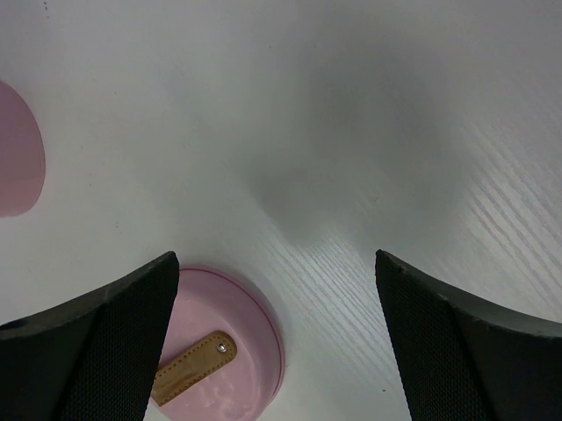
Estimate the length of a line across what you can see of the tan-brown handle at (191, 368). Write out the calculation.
True size ~ 1.8 cm
Edges: (182, 353), (199, 380)
Apparent size = sqrt((199 - 182)**2 + (380 - 353)**2) = 32 px
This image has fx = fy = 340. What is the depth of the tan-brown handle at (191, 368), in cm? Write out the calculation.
Depth = focal length * true size / apparent size = 340 * 1.8 / 32 = 19.1 cm
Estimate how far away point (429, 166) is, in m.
0.159
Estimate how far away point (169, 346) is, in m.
0.210
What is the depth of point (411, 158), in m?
0.161
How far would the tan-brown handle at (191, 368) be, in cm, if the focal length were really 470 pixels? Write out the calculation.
Depth = focal length * true size / apparent size = 470 * 1.8 / 32 = 26.4 cm
